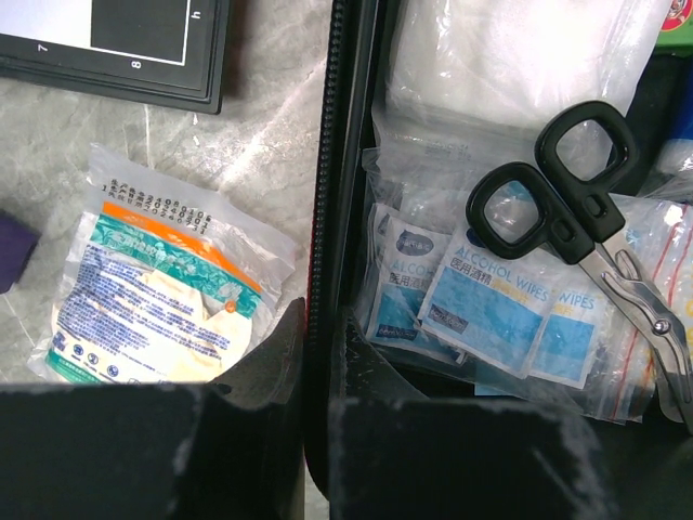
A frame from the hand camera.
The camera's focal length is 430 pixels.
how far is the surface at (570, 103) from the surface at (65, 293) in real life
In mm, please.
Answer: Around 226 mm.
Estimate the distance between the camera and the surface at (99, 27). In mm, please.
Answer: Around 156 mm.
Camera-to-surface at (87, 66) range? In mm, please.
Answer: Around 159 mm.
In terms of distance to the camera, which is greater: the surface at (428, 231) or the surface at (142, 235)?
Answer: The surface at (142, 235).
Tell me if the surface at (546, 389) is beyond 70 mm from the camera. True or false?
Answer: True.
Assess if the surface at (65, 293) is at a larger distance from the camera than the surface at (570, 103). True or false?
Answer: True.
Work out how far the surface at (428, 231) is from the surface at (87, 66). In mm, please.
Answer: Around 143 mm.
